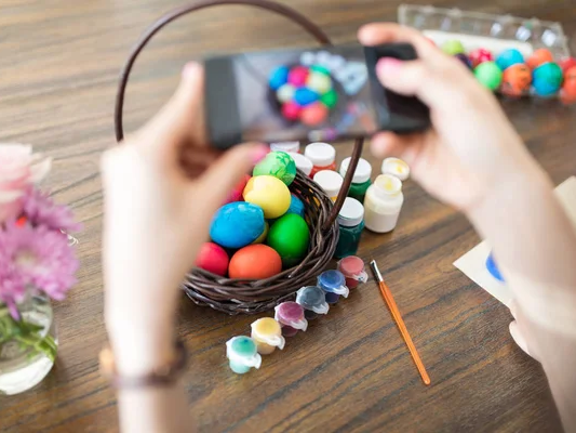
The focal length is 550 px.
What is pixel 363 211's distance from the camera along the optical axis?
0.81m

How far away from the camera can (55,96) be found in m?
1.00

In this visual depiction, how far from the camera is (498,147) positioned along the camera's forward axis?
52 centimetres

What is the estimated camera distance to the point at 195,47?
1.17 metres

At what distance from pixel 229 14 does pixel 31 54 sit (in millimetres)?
444

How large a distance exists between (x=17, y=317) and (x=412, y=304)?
0.49 m

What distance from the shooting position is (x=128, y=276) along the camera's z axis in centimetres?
43

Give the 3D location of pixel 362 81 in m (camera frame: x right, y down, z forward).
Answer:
(0.08, -0.15, 0.59)

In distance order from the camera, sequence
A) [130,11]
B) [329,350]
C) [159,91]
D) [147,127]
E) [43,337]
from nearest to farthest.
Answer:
[147,127], [43,337], [329,350], [159,91], [130,11]

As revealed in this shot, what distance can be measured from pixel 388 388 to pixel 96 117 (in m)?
0.68

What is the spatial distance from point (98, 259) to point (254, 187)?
9.4 inches

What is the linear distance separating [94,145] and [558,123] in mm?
886

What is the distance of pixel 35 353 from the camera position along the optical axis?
579 mm

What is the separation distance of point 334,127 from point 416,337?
1.03 ft

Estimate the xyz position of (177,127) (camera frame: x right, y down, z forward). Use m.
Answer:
(-0.10, -0.08, 0.49)

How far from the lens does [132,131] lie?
0.97 m

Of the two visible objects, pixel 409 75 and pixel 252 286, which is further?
pixel 252 286

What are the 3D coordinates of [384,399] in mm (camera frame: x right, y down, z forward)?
(114, 218, 649)

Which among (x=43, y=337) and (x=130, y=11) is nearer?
(x=43, y=337)

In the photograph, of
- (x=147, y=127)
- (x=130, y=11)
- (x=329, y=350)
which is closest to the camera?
(x=147, y=127)

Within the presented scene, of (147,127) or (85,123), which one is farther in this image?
(85,123)

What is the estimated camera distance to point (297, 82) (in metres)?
0.59

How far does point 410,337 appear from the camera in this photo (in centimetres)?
71
